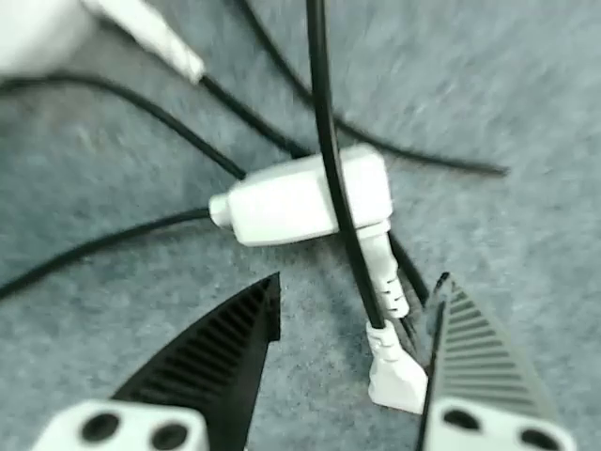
**Question:** Please tell me the depth of the loose two-prong plug at (394, 375) as seen from the camera. Give it in centimeters.
**Answer:** Approximately 15.3 cm.

**Question:** Compute the depth of the point at (222, 47) in camera coordinates. Give it in centimeters.
**Answer:** Approximately 14.7 cm.

**Question:** How far is the point at (79, 214) from me, looking through this camera? Give it in centimeters.
**Answer:** Approximately 15.6 cm.

**Question:** Measure the straight-line distance from the loose two-prong plug at (394, 375) to the point at (147, 344). Give it in centimeters.
**Answer:** Approximately 9.4 cm.

**Question:** In this picture, how far from the camera is the point at (156, 297)? Give it in centimeters.
**Answer:** Approximately 16.2 cm.

**Question:** What's the depth to the point at (147, 344)? Give it in centimeters.
**Answer:** Approximately 16.5 cm.

**Question:** what's the real distance the point at (439, 131) to the point at (452, 191)
Give it in centimeters.
**Answer:** Approximately 2.3 cm.

